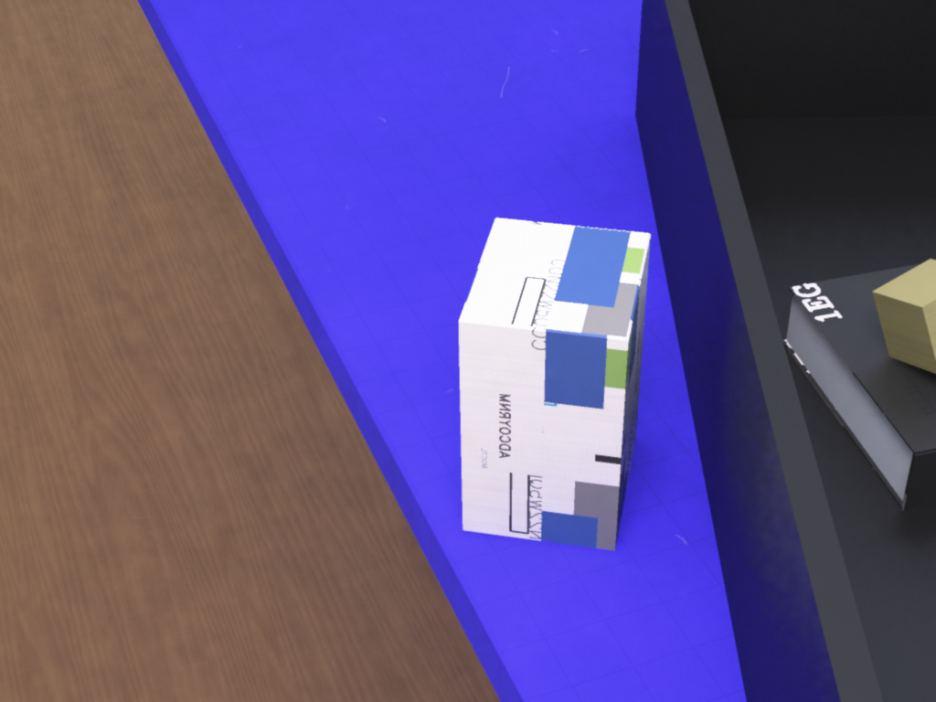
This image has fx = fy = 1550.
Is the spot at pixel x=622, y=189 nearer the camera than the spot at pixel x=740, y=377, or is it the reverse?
The spot at pixel x=740, y=377.
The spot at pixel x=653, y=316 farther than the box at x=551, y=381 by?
0.181 m.
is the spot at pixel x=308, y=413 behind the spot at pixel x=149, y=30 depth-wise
No.
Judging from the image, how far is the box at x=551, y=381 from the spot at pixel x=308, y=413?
1.474 m.
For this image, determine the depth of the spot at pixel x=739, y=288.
0.596 m.
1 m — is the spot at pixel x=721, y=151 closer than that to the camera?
Yes.
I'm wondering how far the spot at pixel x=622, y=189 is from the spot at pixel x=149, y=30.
2.265 m.
